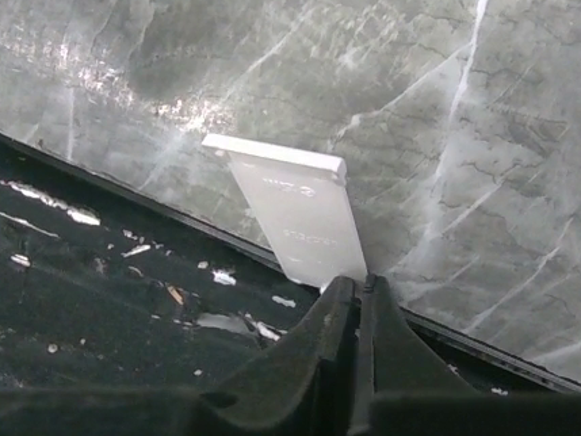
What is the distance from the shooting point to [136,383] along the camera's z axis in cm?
17.1

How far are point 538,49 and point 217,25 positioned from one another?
7.2 cm

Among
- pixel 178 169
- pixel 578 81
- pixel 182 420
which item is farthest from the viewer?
pixel 178 169

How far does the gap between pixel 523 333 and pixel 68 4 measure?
0.445 feet

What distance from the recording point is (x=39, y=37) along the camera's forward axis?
0.468 ft

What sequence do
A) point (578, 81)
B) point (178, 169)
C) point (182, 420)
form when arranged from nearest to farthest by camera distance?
point (182, 420), point (578, 81), point (178, 169)

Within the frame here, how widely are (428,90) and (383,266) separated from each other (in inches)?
1.79

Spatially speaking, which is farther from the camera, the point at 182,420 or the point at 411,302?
the point at 411,302

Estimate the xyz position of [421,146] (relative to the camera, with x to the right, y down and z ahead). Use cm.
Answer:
(3.1, -1.7, 13.6)

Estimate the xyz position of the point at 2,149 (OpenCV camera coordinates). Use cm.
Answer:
(-6.9, -1.7, 15.4)

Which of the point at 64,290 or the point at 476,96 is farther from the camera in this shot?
the point at 64,290

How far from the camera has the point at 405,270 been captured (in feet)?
0.48

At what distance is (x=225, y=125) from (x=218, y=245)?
32mm

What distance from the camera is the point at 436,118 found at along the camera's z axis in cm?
13.4

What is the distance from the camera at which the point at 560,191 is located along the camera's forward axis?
134 mm

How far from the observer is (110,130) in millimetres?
148

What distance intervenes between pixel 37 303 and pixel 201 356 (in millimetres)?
45

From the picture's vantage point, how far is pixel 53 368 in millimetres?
173

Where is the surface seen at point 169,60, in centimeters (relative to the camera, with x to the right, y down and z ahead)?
(-2.7, -3.6, 13.9)

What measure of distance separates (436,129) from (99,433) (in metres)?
0.12

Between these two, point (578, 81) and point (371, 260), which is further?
point (371, 260)

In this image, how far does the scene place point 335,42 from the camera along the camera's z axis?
132 mm

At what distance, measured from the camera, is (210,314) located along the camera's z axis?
160 millimetres
